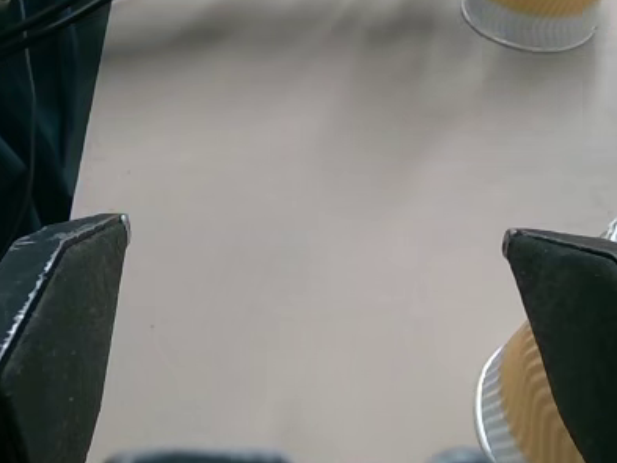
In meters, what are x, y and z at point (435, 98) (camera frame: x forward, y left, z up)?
(0.295, -0.060, 0.063)

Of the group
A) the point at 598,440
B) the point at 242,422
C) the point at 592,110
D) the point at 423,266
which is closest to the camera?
the point at 598,440

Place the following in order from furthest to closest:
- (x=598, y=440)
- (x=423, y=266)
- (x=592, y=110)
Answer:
1. (x=592, y=110)
2. (x=423, y=266)
3. (x=598, y=440)

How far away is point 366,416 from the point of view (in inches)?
7.71

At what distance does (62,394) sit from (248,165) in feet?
0.664

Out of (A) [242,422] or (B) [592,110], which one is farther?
(B) [592,110]

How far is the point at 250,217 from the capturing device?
0.813 ft

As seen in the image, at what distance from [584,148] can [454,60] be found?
0.080 metres

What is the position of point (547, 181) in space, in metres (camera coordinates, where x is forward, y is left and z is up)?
(0.261, -0.098, 0.021)

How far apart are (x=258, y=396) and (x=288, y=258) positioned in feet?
0.183

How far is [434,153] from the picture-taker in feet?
0.890

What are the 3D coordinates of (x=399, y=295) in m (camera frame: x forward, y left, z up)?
(0.224, -0.032, -0.023)

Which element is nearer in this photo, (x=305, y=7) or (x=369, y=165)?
(x=369, y=165)

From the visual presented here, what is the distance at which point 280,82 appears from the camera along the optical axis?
0.994ft

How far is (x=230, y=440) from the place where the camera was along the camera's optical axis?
0.191 meters

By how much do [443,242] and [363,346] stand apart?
2.17 inches

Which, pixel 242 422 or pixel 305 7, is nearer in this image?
pixel 242 422

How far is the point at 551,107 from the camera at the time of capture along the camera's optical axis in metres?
0.291

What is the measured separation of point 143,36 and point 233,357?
0.195 meters

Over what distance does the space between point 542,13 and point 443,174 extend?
110 millimetres

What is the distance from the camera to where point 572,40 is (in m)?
0.319

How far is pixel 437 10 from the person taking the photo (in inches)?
13.63

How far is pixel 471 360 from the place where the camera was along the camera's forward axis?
0.207 m
